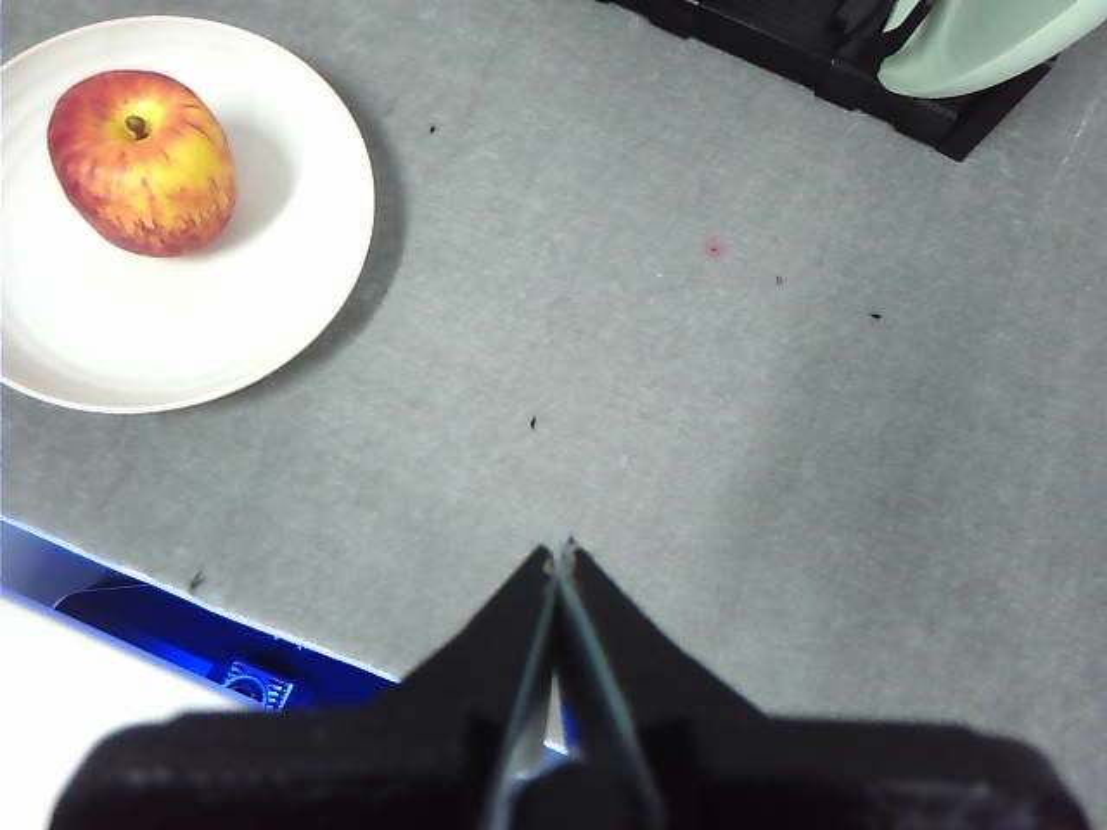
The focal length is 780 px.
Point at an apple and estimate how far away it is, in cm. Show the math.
Pixel: (140, 154)
Endpoints: (68, 197), (221, 128)
Size in pixels = sqrt((221 - 68)^2 + (197 - 128)^2) = 168 px
Real size: about 6.7 cm
Depth = focal length * real size / size in pixels = 780 * 6.7 / 168 = 31.1 cm
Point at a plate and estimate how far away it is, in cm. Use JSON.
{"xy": [113, 329], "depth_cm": 35.9}
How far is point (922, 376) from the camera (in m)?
0.399
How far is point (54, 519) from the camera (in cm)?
34.0
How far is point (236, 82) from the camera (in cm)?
39.1
